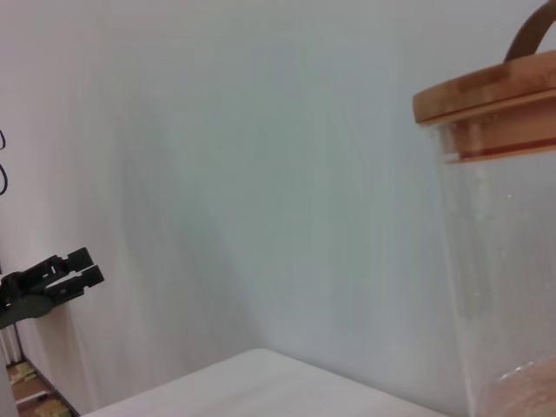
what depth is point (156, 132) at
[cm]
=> 98.7 cm
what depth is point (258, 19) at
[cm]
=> 69.0 cm
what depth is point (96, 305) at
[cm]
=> 153.9 cm
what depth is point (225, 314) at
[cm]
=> 93.3 cm
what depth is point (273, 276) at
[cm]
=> 79.0 cm
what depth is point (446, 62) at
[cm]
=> 49.5 cm
